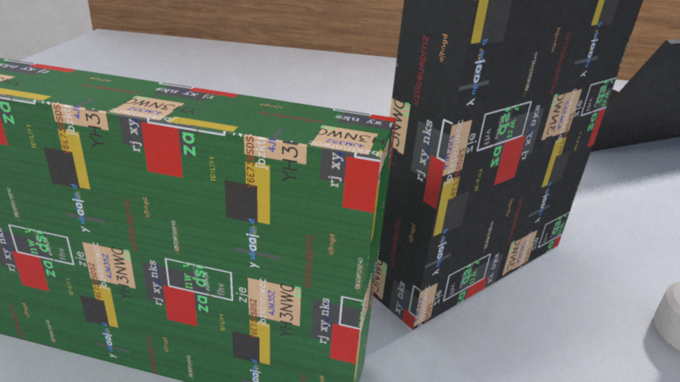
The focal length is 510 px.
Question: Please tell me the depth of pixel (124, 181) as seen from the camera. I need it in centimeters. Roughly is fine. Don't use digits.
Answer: Twenty-eight centimetres.

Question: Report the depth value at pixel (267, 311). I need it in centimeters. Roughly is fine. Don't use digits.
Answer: Thirty centimetres.

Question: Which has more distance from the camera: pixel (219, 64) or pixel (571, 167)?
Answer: Pixel (219, 64).

